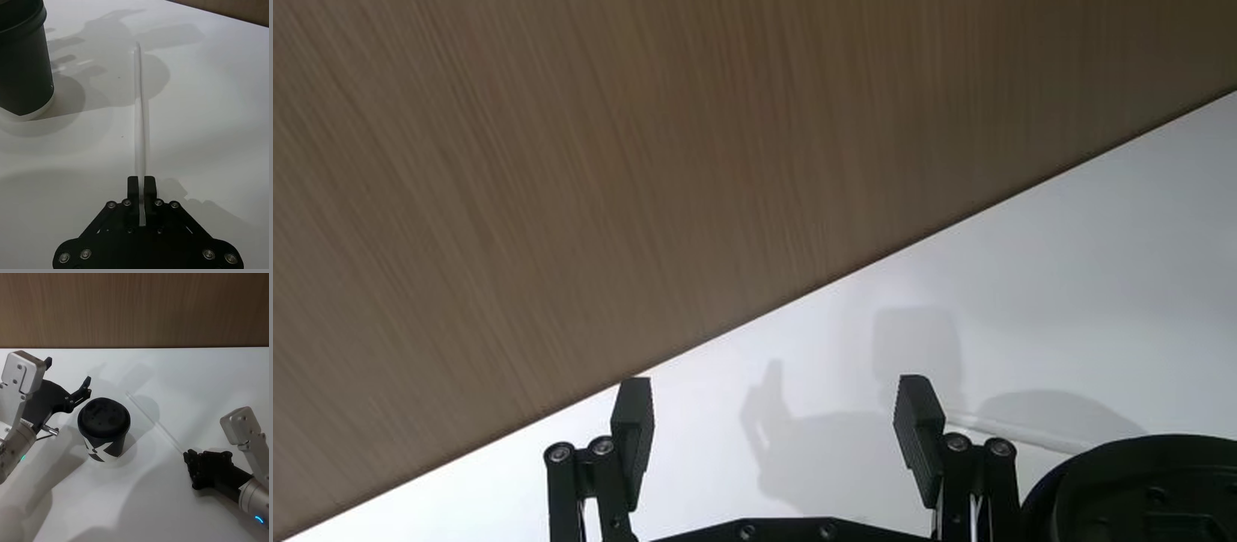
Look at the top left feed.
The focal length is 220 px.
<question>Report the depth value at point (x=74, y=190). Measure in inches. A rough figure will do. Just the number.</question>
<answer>7</answer>
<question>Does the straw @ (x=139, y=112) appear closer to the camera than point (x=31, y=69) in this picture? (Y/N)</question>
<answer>N.</answer>
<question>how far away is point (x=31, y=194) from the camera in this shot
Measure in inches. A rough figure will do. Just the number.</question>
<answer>7</answer>
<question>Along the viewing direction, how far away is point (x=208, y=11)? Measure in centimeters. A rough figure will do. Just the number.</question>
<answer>38</answer>
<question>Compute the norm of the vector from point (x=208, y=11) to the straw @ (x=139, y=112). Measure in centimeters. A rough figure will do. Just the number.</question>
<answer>27</answer>
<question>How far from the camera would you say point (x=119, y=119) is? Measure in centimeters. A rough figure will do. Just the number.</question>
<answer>22</answer>
